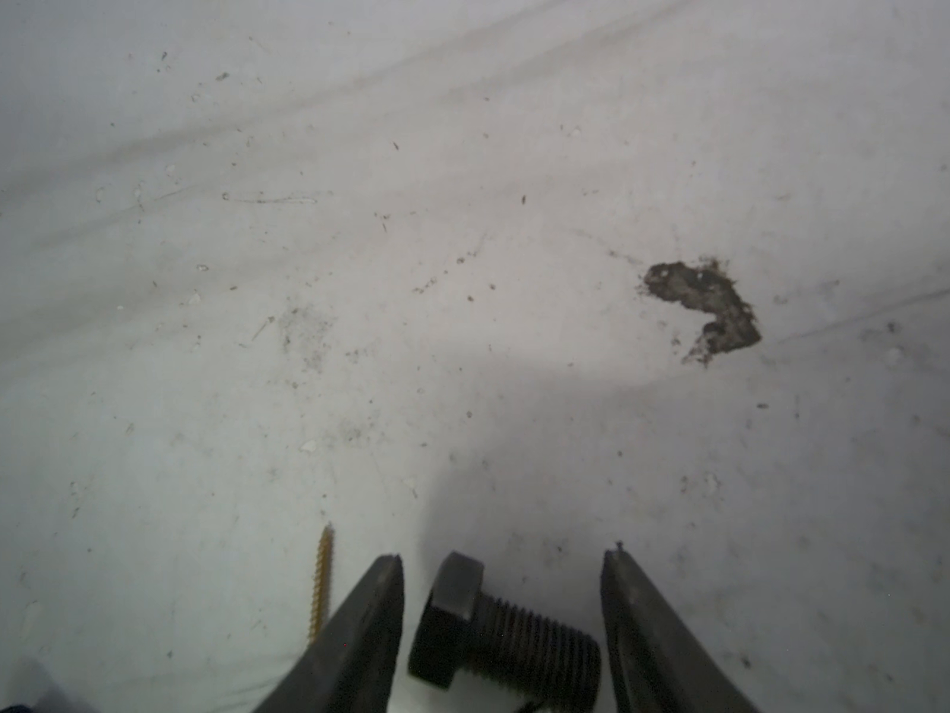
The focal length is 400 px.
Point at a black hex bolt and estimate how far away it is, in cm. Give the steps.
Location: (475, 632)
Endpoints: (424, 610), (600, 674)
Span in pixels = √((600 − 424)² + (674 − 610)²) = 187 px
Real span ≈ 4.0 cm
Depth = focal length × real span / span in pixels = 400 × 4.0 / 187 = 8.6 cm
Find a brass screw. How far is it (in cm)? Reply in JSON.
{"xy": [321, 592], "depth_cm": 11.2}
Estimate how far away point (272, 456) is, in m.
0.124
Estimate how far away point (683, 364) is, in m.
0.108
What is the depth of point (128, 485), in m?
0.131
